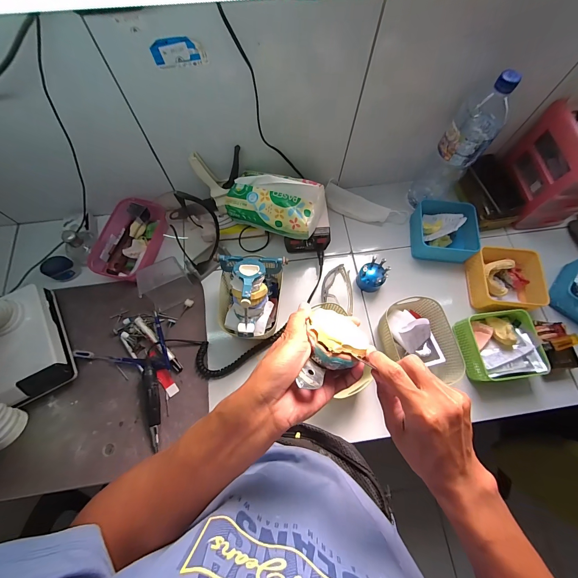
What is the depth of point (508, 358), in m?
0.568
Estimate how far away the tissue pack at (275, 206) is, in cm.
60.2
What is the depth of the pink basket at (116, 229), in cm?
65.5
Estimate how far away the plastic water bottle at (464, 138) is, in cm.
60.6
